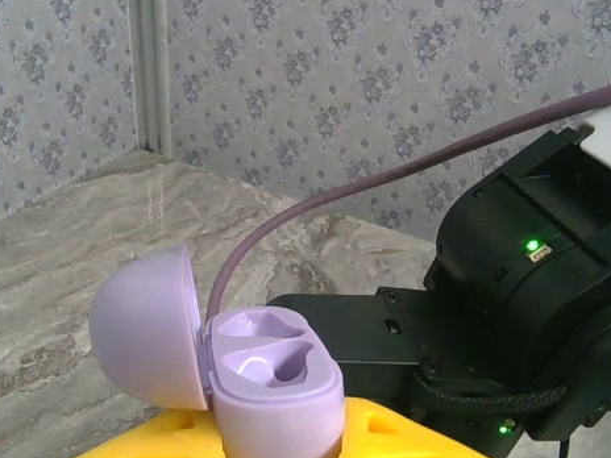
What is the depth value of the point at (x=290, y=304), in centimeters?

Approximately 19.4 centimeters

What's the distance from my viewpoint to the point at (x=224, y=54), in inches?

Approximately 30.2 inches

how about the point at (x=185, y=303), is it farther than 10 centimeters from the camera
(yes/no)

No

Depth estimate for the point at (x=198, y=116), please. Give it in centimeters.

Approximately 83.7 centimeters

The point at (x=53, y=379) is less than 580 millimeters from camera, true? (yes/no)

Yes

